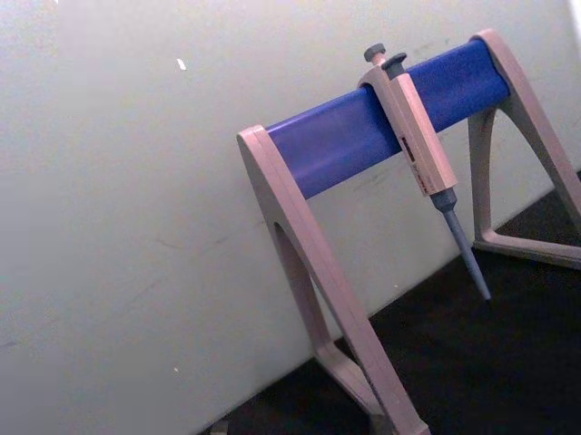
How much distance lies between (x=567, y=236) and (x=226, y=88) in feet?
1.483

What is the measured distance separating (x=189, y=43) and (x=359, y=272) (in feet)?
1.112

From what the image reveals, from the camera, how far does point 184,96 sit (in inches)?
14.63

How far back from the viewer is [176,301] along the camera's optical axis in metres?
0.410

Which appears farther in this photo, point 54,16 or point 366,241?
point 366,241

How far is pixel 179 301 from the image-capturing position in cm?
41.0

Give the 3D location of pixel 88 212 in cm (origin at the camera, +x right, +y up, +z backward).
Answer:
(-20.6, 0.0, -36.0)

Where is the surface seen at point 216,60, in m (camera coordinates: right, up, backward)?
(-0.080, 0.161, -0.377)

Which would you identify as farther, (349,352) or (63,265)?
(349,352)

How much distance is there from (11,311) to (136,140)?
0.211 metres

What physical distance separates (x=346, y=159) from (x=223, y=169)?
159 mm

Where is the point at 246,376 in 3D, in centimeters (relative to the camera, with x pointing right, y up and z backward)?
(-5.8, -20.9, -45.3)

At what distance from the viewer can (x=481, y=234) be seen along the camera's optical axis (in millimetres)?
482

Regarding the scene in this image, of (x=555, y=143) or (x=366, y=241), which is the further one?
(x=366, y=241)

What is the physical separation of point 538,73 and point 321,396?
0.569 meters

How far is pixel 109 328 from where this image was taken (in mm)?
390

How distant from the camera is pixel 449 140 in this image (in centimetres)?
49.5

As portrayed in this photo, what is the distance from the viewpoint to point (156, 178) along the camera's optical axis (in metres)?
0.377

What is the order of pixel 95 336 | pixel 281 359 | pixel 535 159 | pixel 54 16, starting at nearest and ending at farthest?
pixel 54 16 → pixel 95 336 → pixel 281 359 → pixel 535 159

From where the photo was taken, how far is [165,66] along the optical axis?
0.361m

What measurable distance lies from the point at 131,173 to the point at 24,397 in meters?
0.263

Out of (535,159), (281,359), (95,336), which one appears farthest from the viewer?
(535,159)

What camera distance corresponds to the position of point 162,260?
0.396 meters
